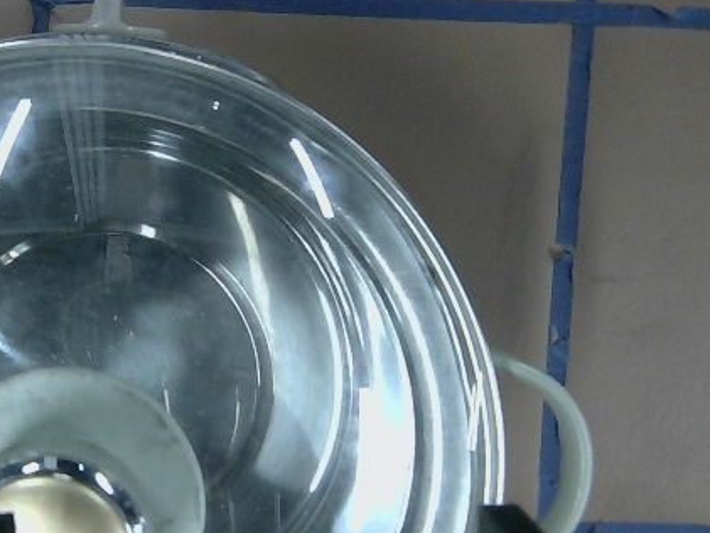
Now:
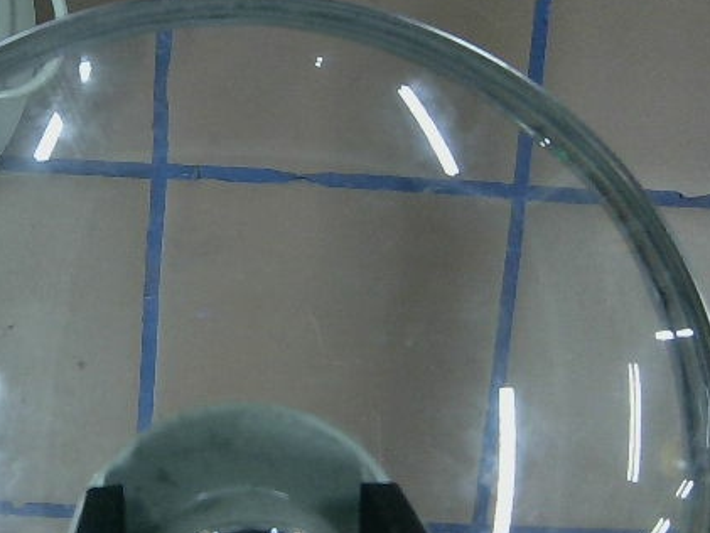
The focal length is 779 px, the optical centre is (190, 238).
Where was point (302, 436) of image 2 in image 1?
moved
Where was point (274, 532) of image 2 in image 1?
moved
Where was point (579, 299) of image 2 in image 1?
out of view
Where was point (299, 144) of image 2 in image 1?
out of view
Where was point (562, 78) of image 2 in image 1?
out of view
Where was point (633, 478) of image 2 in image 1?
out of view
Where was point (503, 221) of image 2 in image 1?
out of view
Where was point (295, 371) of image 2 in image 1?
out of view
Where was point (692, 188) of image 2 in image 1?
out of view
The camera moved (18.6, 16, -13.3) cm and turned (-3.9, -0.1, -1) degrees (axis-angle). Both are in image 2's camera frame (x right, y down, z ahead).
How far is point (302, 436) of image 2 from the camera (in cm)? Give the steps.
Same point in image 1: it moved, so can't triangulate
Estimated depth: about 15.8 cm
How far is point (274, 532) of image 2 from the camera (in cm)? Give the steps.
Same point in image 1: it moved, so can't triangulate
Estimated depth: about 13.3 cm
